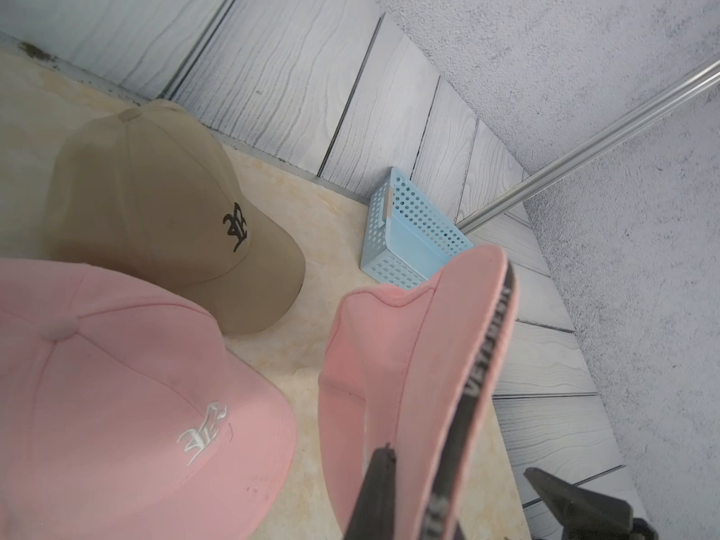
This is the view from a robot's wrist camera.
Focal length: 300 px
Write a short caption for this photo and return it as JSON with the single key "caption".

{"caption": "A tan cap and a pink cap lie near a light blue basket while a gripper holds another pink fabric item."}

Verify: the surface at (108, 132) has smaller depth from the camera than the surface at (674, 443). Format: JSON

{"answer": true}

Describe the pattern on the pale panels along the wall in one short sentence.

The pale panels have a wood-grain pattern of fine grey wavy lines.

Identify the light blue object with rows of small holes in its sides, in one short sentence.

It is a plastic storage basket.

